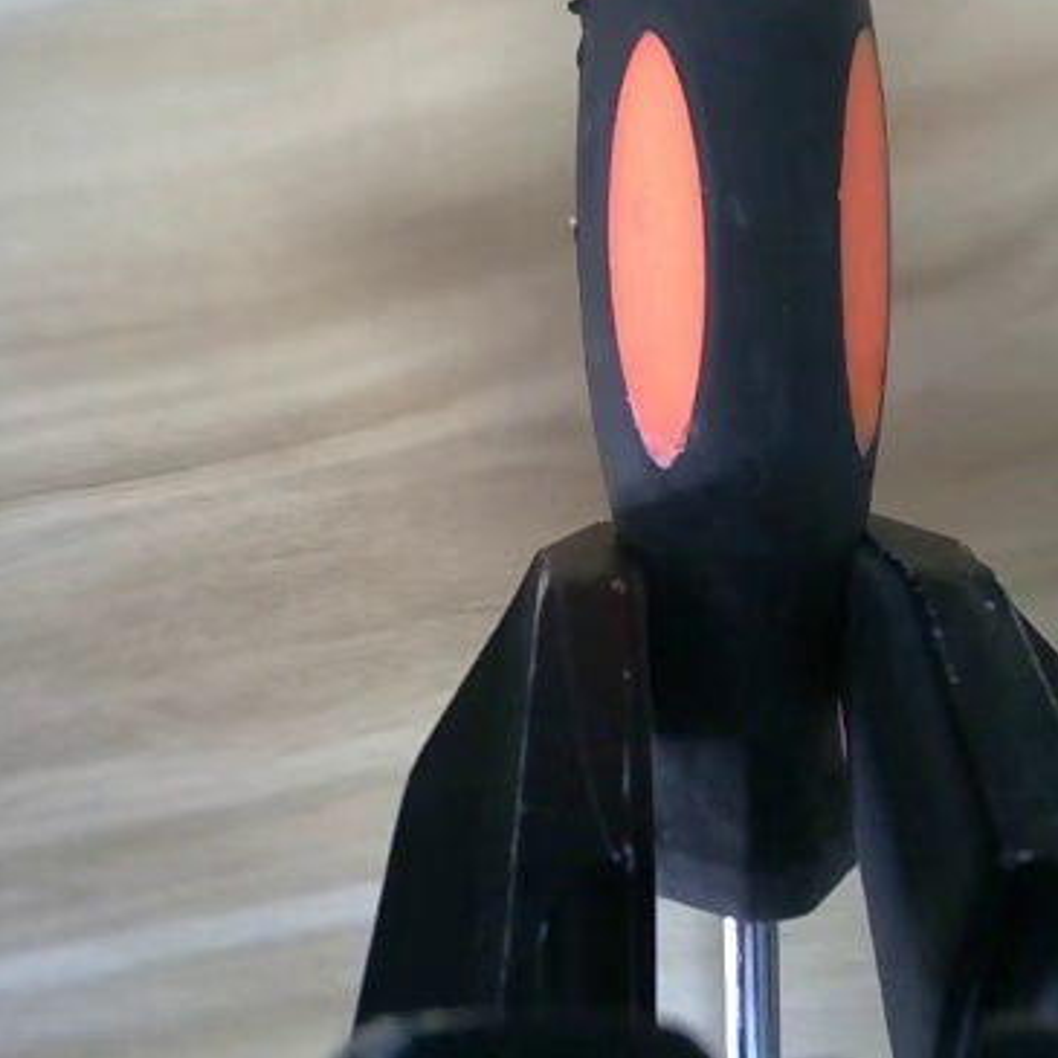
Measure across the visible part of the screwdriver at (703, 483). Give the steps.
True size ≈ 2.0 cm
Edge pixels: (606, 485), (867, 482)
Size in the image = √((867 - 606)² + (485 - 482)²) = 261 px
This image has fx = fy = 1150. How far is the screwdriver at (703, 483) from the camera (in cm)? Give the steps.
Distance from the camera = focal length × true size / size in the image = 1150 × 2.0 / 261 = 8.8 cm
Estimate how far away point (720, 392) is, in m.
0.08
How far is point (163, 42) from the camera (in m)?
0.16
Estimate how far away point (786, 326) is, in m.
0.08
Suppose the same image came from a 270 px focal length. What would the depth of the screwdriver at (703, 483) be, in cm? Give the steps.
Distance from the camera = focal length × true size / size in the image = 270 × 2.0 / 261 = 2.1 cm
